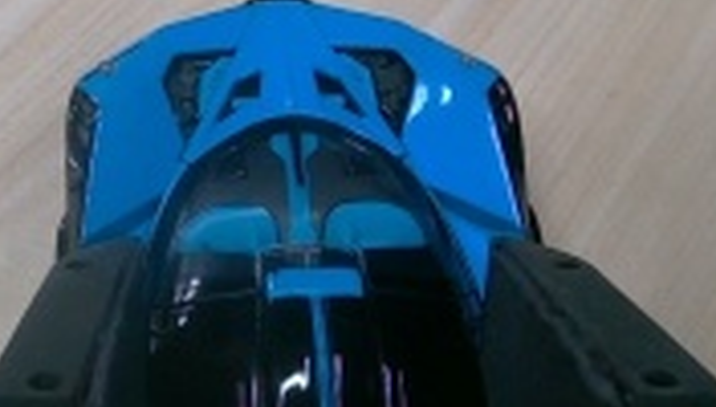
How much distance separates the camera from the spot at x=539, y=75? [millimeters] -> Depth: 172 millimeters.
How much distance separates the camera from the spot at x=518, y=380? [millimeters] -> Depth: 86 millimeters.
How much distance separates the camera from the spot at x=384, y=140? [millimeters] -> Depth: 127 millimeters.
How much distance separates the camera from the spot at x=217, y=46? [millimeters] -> Depth: 133 millimeters.
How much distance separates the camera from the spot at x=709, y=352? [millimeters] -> Depth: 149 millimeters.
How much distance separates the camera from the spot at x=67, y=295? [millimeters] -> Depth: 79 millimeters.
